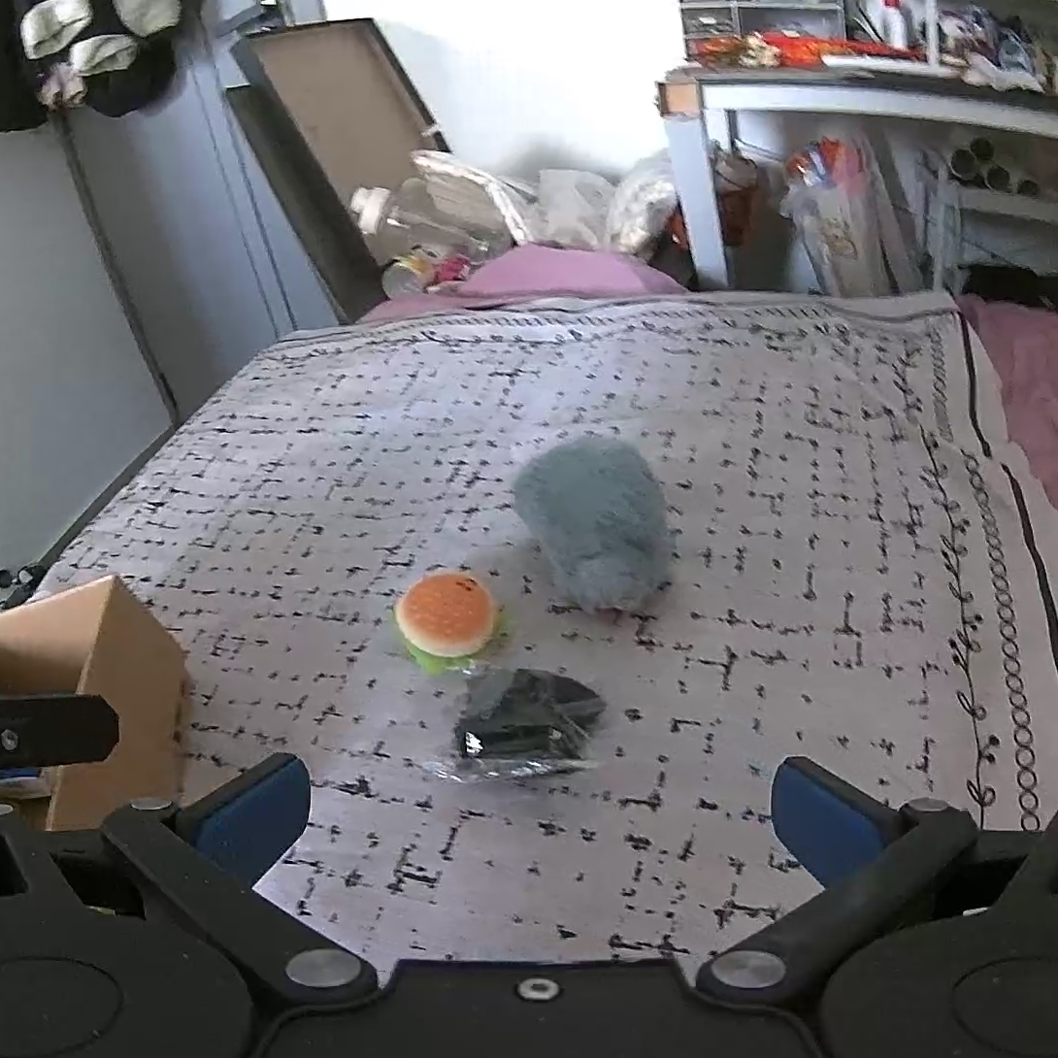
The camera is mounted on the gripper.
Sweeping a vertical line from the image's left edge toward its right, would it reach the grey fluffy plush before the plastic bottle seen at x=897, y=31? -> yes
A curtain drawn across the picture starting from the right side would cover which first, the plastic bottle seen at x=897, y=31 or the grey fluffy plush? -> the plastic bottle
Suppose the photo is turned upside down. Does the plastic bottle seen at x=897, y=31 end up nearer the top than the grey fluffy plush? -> no
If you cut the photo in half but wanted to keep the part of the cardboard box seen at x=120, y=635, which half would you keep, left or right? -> left
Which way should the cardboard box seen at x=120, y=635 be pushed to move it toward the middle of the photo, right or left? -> right
